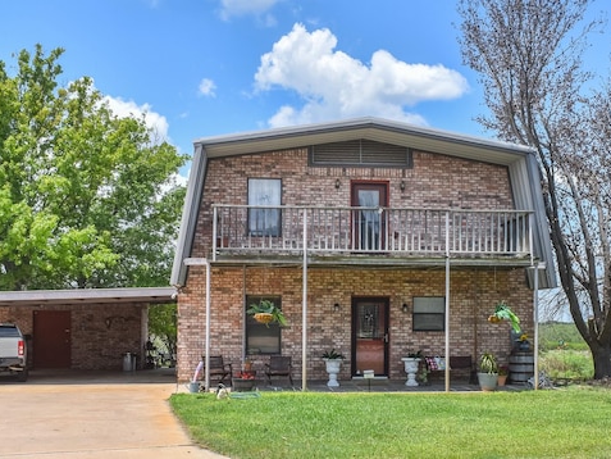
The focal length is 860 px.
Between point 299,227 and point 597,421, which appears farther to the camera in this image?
point 299,227

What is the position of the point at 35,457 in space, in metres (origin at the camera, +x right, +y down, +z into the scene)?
(-3.02, 2.54, 9.55)

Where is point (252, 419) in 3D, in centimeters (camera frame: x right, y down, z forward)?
(-75, 270, 1215)

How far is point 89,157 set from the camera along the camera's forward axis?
2883 cm

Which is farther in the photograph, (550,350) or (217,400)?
(550,350)

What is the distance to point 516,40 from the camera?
20.3m

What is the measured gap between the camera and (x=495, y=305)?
62.7 ft

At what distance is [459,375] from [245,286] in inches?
203

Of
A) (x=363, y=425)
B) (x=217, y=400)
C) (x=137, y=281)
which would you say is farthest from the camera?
(x=137, y=281)

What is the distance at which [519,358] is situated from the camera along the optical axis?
18470 mm

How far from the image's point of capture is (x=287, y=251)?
17.7 m

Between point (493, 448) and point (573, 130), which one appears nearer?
point (493, 448)

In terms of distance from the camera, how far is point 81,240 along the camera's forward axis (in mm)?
27224

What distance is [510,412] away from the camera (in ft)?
43.4

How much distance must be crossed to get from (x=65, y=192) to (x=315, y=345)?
12824 millimetres

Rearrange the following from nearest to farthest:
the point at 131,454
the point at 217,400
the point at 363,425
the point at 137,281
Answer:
the point at 131,454, the point at 363,425, the point at 217,400, the point at 137,281

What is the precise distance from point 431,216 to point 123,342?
39.8 ft

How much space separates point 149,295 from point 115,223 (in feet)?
36.5

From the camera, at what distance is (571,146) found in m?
19.0

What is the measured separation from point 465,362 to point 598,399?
3509mm

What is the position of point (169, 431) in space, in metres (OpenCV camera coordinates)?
(-1.83, 2.72, 11.52)

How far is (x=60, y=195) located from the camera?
91.8 feet

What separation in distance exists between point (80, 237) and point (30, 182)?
9.28ft
